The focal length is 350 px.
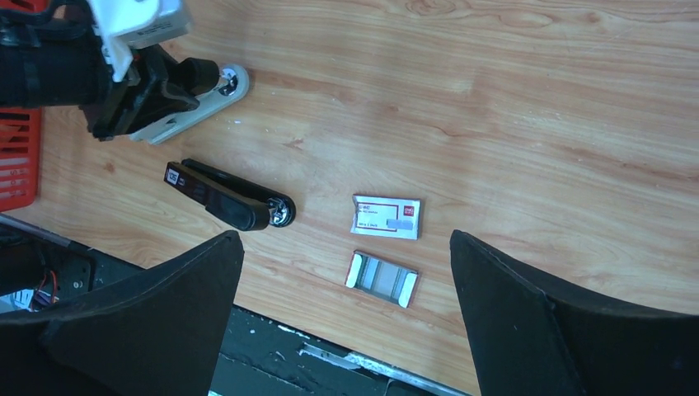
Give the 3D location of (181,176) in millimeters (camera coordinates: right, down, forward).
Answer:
(-176, -20, 377)

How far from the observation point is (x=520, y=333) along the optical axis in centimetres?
8.5

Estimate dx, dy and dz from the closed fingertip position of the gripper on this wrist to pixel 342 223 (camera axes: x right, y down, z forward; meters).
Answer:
(0.002, 0.011, 0.228)

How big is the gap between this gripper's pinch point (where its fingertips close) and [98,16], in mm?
197

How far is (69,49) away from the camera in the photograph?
0.227 metres

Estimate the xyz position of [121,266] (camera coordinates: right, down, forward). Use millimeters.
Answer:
(-298, 94, 465)

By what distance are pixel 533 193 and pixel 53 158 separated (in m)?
0.598

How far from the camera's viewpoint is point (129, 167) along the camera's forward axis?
0.448 metres

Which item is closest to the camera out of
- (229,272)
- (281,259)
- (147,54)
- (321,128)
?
(229,272)

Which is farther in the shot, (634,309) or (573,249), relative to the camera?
(573,249)

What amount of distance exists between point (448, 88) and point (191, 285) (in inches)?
11.94

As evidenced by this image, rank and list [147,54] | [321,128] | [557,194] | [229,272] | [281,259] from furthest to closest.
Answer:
[281,259] → [321,128] → [557,194] → [147,54] → [229,272]

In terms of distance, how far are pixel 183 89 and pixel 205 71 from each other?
2.8cm

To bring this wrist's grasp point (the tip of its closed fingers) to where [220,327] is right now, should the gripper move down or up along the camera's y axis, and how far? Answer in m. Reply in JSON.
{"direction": "down", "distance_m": 0.027}

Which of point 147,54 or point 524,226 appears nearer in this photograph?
point 147,54

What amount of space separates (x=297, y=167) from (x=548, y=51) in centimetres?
26.2

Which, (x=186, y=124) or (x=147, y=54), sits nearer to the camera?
(x=147, y=54)

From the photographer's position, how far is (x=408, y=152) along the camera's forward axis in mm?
351

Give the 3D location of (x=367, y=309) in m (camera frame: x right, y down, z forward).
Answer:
(0.023, 0.122, 0.379)

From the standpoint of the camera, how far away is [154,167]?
17.20 inches

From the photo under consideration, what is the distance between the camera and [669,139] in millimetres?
292

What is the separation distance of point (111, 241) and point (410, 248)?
1.290 feet

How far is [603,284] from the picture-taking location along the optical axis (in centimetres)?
31.5

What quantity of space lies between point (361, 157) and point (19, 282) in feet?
1.573

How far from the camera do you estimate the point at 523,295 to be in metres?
0.084

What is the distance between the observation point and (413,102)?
1.132 feet

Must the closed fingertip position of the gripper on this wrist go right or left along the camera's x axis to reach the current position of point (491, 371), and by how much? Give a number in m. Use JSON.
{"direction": "right", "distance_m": 0.049}
